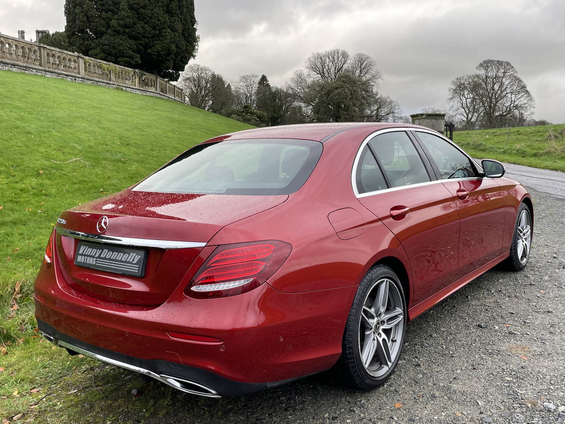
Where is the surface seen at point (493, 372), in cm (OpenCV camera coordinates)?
(137, 104, 285)

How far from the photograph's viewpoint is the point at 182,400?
8.82 ft

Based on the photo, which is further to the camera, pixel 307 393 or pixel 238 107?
pixel 238 107

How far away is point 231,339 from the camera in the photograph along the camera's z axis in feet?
6.20

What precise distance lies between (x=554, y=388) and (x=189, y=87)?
52.4m

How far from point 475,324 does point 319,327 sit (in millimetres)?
2021

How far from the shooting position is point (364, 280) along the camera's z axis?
2.46 meters

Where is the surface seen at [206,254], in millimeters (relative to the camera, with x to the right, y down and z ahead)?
(-339, 189, 1952)

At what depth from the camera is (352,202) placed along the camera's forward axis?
2545mm

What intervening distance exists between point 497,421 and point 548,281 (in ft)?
9.12

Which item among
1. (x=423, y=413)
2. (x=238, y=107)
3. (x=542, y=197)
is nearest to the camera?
(x=423, y=413)

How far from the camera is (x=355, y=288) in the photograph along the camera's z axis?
2381 mm

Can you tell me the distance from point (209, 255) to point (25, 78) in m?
22.3

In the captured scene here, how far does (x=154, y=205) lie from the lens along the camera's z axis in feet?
7.66

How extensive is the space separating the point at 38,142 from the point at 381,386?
36.1 feet

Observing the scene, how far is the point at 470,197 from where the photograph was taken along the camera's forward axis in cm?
369

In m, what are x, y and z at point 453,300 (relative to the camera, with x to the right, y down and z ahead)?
(1.63, 0.84, 4.19)

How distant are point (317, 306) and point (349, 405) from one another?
31.3 inches

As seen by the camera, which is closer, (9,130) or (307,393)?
(307,393)

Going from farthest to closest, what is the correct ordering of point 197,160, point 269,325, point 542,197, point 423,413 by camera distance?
point 542,197 > point 197,160 > point 423,413 > point 269,325

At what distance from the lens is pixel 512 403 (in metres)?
2.50

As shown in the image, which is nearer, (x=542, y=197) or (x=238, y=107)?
(x=542, y=197)

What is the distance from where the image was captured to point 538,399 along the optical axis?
2.53 meters
